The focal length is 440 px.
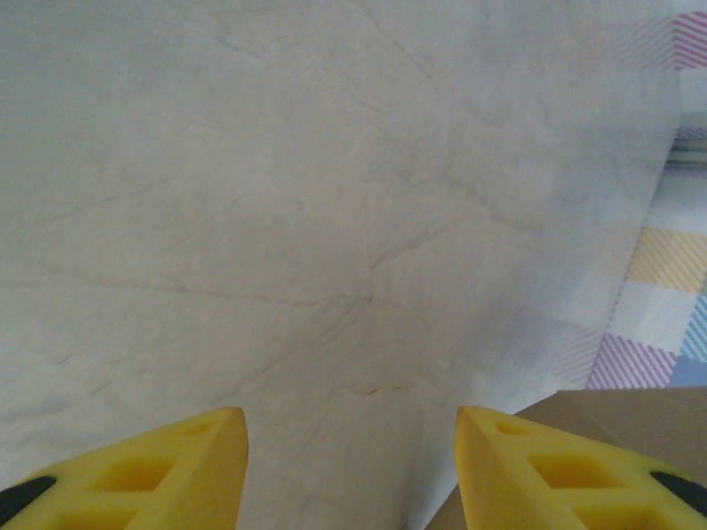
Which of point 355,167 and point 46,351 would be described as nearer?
point 46,351

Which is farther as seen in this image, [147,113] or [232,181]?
[232,181]

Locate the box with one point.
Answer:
(630, 409)

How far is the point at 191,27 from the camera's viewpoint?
0.13 m

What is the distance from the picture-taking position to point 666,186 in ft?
2.16

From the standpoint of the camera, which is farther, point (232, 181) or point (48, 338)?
point (232, 181)

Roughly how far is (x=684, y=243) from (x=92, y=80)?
2.467ft

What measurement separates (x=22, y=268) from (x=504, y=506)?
0.405 feet

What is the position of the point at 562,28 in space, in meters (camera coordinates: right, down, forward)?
(0.147, -0.162, 0.292)

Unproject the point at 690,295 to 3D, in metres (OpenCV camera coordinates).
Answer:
(0.477, 0.040, 0.595)

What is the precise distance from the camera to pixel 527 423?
8.0 centimetres

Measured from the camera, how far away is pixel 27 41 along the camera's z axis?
103 mm

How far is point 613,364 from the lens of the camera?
0.62 meters

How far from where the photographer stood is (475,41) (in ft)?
0.74

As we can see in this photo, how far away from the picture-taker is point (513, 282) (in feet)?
1.07

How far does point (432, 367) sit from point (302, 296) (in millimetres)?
125

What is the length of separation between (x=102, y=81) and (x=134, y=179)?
27mm

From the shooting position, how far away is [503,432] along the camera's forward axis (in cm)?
7.8
